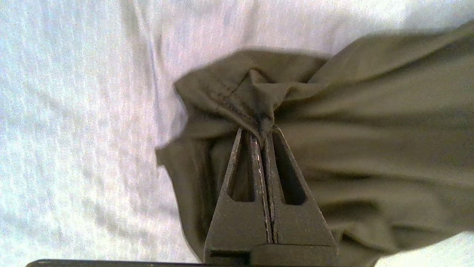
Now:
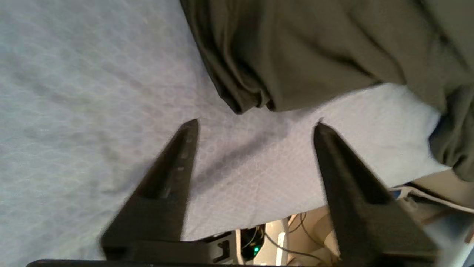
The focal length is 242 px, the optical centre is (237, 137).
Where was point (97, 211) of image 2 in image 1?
out of view
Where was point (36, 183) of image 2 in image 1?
out of view
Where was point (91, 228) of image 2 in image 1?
out of view
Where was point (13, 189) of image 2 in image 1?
out of view
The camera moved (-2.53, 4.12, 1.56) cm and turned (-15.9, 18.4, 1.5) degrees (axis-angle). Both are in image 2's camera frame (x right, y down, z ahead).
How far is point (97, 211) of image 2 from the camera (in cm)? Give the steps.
In image 1: out of view, so can't triangulate
Estimated depth ≈ 15.4 cm
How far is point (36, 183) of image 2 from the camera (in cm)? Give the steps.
In image 1: out of view, so can't triangulate
Estimated depth ≈ 13.2 cm
